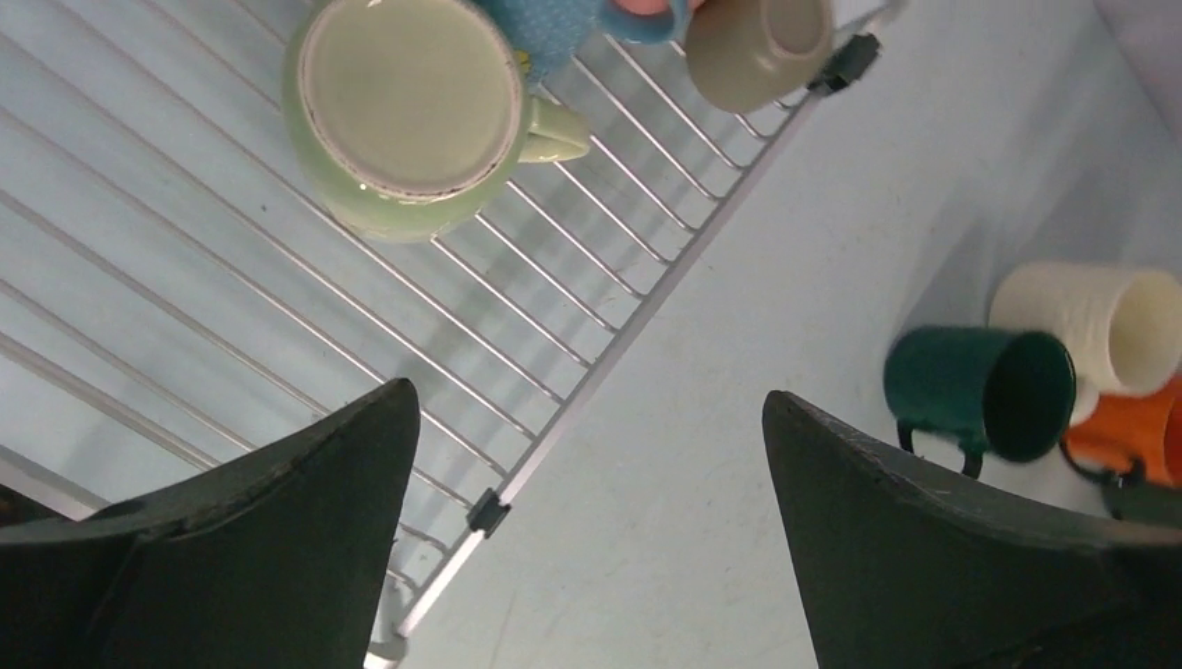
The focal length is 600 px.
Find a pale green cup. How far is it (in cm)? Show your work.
Location: (416, 119)
Opposite edges: (303, 162), (510, 47)
Span in pixels = sqrt((510 - 303)^2 + (162 - 47)^2) = 237 px
Physical span: about 8.0 cm
Distance from the camera = focal length * physical span / span in pixels = 600 * 8.0 / 237 = 20.3 cm
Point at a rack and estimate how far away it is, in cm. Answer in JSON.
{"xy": [206, 314], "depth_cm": 29.6}
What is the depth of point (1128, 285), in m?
0.409
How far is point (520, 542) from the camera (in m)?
0.364
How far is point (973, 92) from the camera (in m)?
0.453
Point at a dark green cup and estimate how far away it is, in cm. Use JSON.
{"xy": [979, 382], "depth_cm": 37.2}
